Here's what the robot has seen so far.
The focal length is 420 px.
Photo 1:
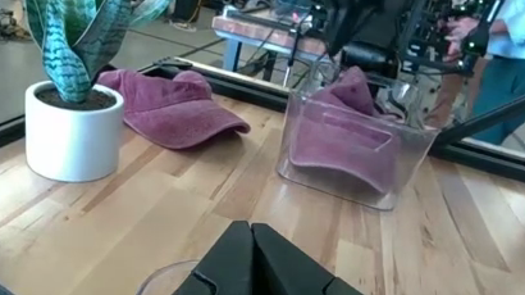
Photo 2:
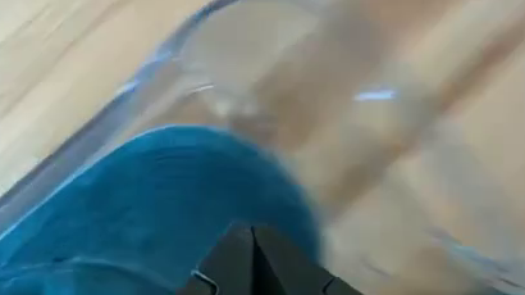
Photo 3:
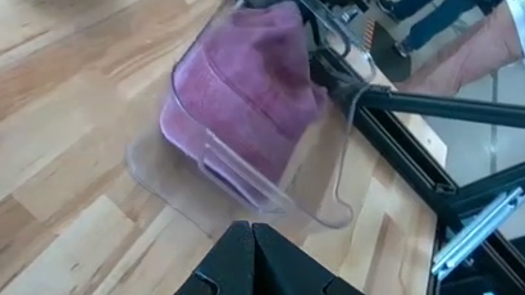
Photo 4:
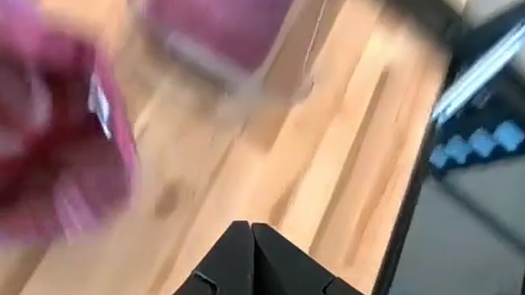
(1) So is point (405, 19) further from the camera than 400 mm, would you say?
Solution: Yes
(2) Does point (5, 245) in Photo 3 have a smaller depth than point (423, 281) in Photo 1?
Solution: Yes
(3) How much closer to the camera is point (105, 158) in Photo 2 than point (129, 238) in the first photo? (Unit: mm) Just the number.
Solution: 150
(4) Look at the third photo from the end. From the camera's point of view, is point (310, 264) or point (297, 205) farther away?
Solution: point (297, 205)
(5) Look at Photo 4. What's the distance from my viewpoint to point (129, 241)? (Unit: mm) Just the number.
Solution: 353
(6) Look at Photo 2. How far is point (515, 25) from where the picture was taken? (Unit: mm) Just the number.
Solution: 253
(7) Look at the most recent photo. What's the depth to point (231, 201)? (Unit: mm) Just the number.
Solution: 412
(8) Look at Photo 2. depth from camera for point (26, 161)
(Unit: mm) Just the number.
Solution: 189
